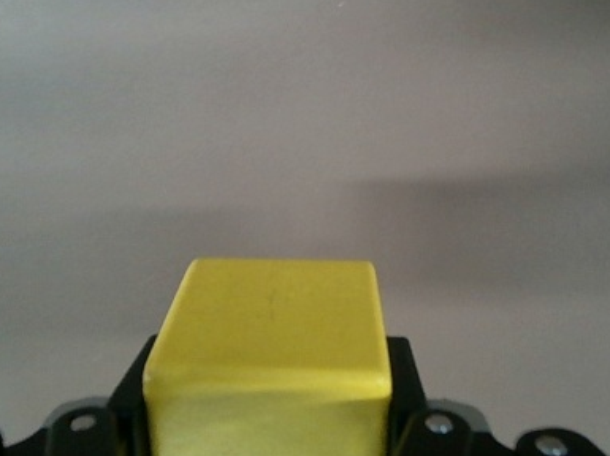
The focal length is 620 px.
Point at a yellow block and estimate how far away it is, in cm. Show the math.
Pixel: (270, 374)
Opposite edges: (143, 391), (392, 391)
Apparent span = 392 - 143 = 249 px
Physical span ≈ 5.0 cm
Depth = focal length × physical span / apparent span = 620 × 5.0 / 249 = 12.4 cm
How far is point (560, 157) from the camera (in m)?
0.238
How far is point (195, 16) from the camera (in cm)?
23.4
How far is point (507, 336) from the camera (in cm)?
26.4
